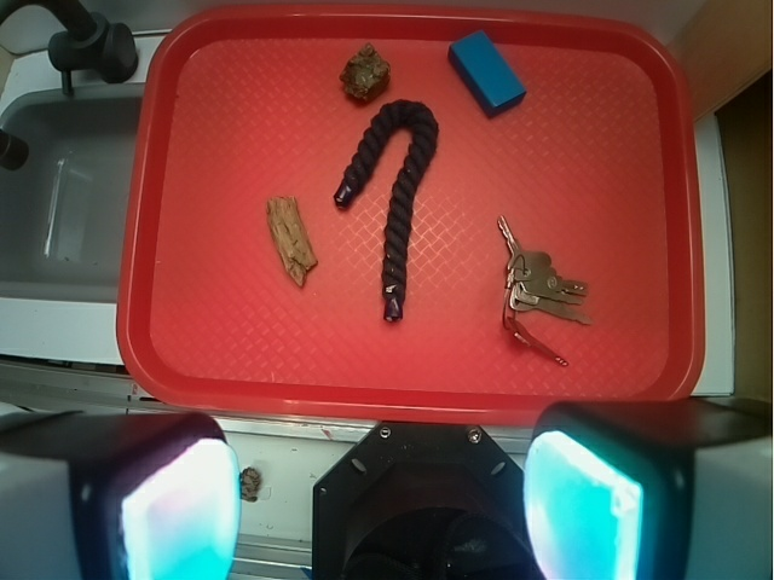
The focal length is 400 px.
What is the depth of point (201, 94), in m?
0.297
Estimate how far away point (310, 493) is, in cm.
27.2
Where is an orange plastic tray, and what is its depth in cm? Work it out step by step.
Position in the image: (169, 363)
Opposite edges: (130, 204), (698, 224)
Span in the image = sqrt((698 - 130)^2 + (224 - 204)^2) = 568 px
Physical span: about 40.8 cm
Depth = focal length * physical span / span in the image = 400 * 40.8 / 568 = 28.7 cm
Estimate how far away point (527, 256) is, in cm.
27.7
